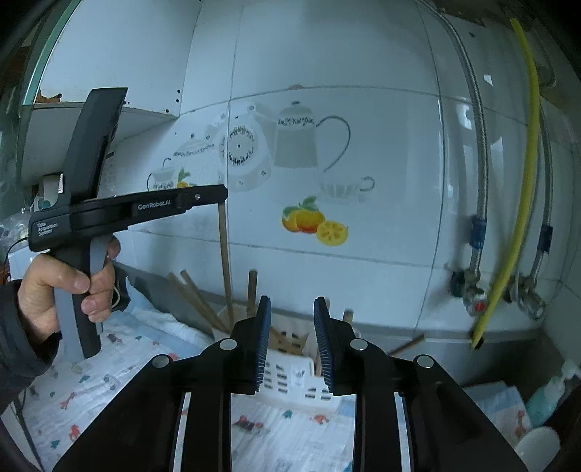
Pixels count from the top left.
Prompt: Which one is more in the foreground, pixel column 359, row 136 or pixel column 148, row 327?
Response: Going with pixel column 359, row 136.

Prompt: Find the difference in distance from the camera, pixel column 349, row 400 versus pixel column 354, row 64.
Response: It's 6.0 cm farther away.

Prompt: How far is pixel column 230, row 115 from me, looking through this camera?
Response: The camera is 31.7 cm from pixel column 230, row 115.

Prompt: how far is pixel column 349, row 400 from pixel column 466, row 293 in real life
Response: Approximately 24.3 cm.

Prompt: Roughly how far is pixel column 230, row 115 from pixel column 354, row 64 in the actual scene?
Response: About 21.5 cm, straight-line.

